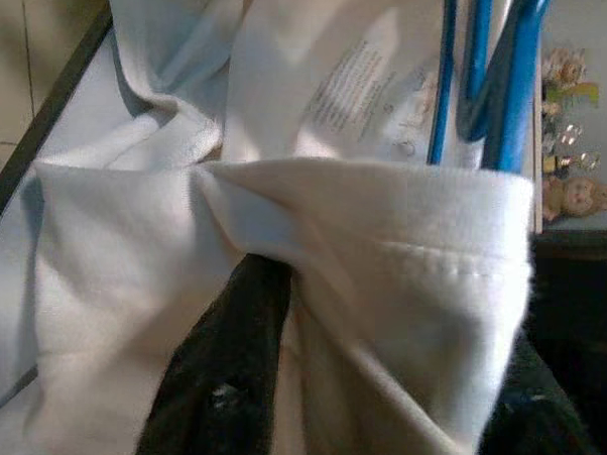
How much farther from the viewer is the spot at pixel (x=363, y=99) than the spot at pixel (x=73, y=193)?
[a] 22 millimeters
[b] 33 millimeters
b
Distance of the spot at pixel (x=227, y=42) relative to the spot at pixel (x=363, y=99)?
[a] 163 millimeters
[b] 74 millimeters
b
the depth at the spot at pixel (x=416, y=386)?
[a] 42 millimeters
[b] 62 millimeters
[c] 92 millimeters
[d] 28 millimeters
b
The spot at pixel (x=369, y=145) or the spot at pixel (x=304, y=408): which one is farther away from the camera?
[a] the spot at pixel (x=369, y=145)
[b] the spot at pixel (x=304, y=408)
a
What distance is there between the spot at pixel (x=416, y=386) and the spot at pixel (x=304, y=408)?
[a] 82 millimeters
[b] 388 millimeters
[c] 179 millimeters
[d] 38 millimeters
d
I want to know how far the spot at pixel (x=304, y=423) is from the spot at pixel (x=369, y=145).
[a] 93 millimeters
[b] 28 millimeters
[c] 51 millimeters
a
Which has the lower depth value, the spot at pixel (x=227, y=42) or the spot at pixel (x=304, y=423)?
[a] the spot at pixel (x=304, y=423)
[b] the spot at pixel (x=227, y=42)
a
